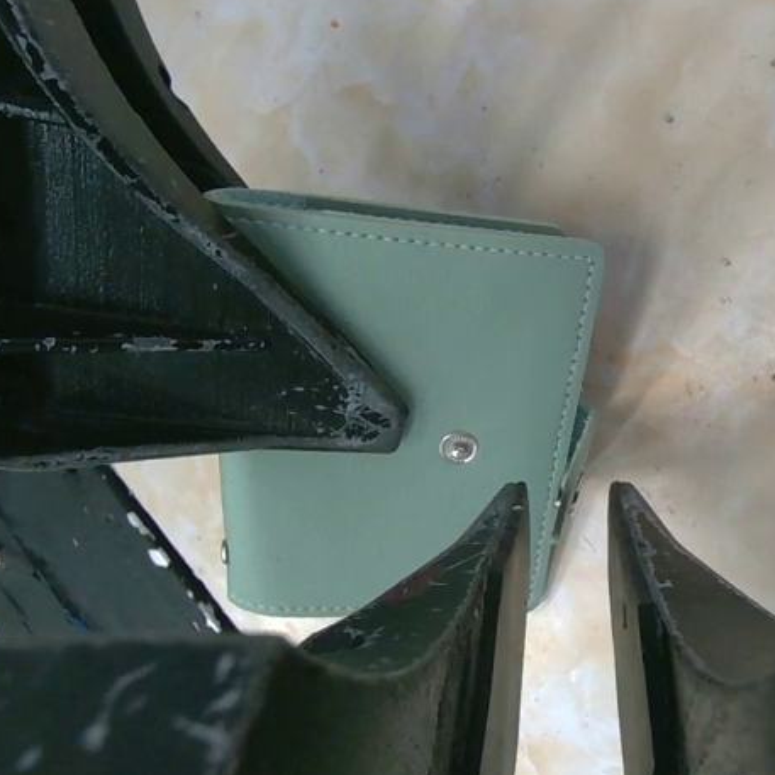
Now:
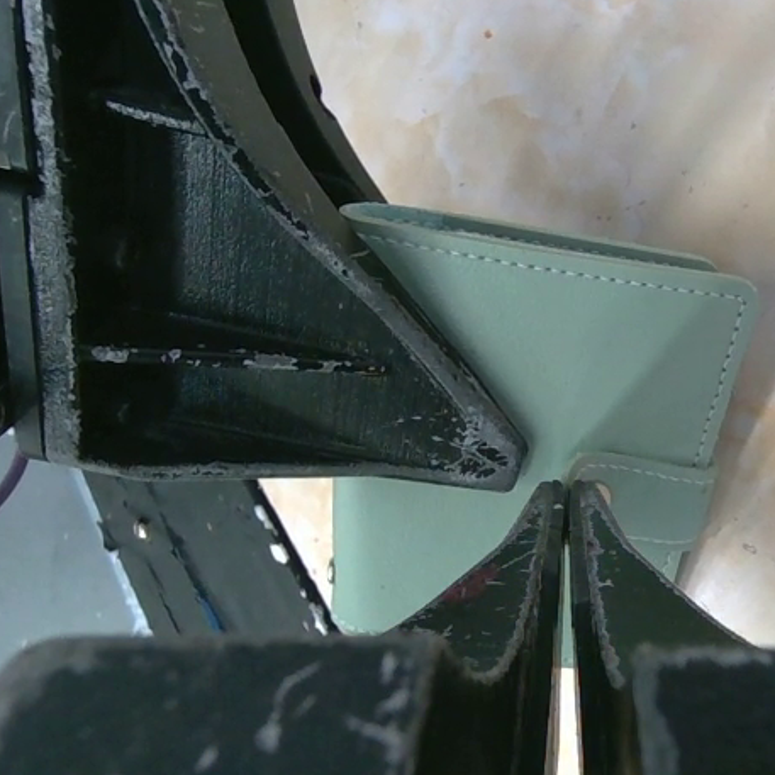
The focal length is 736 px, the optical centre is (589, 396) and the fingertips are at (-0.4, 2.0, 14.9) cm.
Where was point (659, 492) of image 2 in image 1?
[534, 441]
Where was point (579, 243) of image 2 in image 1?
[439, 216]
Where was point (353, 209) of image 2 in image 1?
[218, 194]
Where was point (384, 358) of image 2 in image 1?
[262, 334]
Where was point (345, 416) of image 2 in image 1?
[227, 393]
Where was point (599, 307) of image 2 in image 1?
[462, 274]
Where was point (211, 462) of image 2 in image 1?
[95, 447]
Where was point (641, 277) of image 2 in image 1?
[499, 244]
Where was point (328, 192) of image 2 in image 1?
[191, 178]
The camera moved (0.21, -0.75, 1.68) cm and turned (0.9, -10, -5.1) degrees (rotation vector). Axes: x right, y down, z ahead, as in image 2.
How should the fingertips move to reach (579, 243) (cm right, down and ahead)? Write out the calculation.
In image 1: (439, 216)
Lens distortion: small
With the camera's turn undone = (439, 216) rotated by (-0.9, 10, 5.1) degrees = (585, 225)
Shift in y = 225 - 243 = -18 px
Pixels from centre = 225 - 396 = -171 px
Depth = (focal length * move down - pixels from centre * move ahead) / shift = (736 * (-0.75) - (-171) * 1.68) / (-18) = (-552 - (-287.28)) / (-18) = -264.72 / (-18) = 14.7 cm
Right of the camera = (x - centre x) * depth / focal length = (579 - 589) * 14.7 / 736 = -0.2 cm
Down from the camera = (y - centre y) * depth / focal length = (243 - 396) * 14.7 / 736 = -3.1 cm
Offset = (right, down, depth) - fingertips = (-0.2, -3.1, 14.7) - (-0.4, 2.0, 14.9) = (0.2, -5.1, -0.2) cm
Between the fingers? no
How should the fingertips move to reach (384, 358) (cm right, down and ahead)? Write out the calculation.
In image 1: (262, 334)
Lens distortion: small
With the camera's turn undone = (262, 334) rotated by (-0.9, 10, 5.1) degrees = (412, 327)
Shift in y = 327 - 358 = -31 px
Pixels from centre = 327 - 396 = -69 px
Depth = (focal length * move down - pixels from centre * move ahead) / shift = (736 * (-0.75) - (-69) * 1.68) / (-31) = (-552 - (-115.92)) / (-31) = -436.08 / (-31) = 14.1 cm
Right of the camera = (x - centre x) * depth / focal length = (384 - 589) * 14.1 / 736 = -3.9 cm
Down from the camera = (y - centre y) * depth / focal length = (358 - 396) * 14.1 / 736 = -0.7 cm
Offset = (right, down, depth) - fingertips = (-3.9, -0.7, 14.1) - (-0.4, 2.0, 14.9) = (-3.5, -2.7, -0.8) cm
Between the fingers? no
